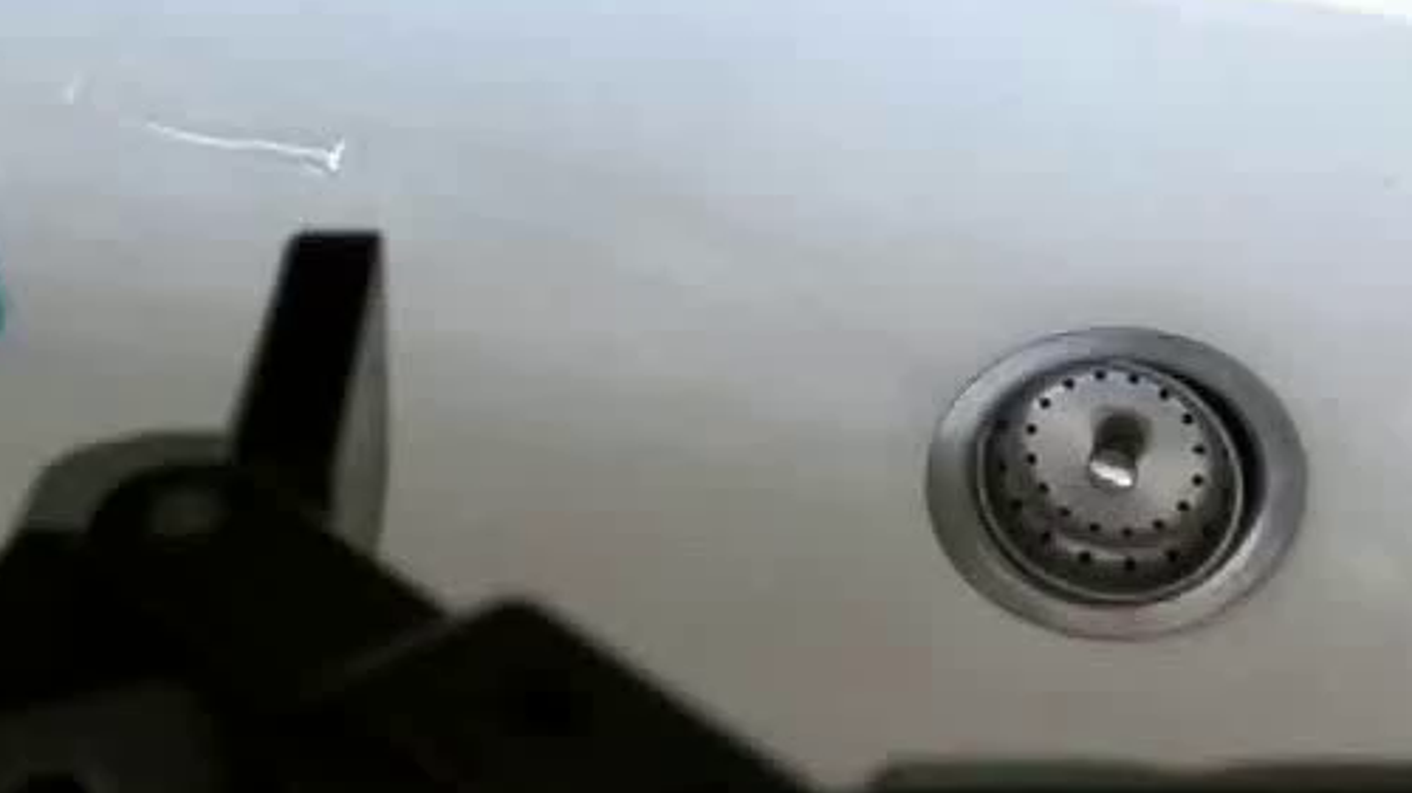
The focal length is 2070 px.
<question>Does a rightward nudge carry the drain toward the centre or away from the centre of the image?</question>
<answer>away from the centre</answer>
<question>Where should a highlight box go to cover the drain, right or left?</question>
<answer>right</answer>
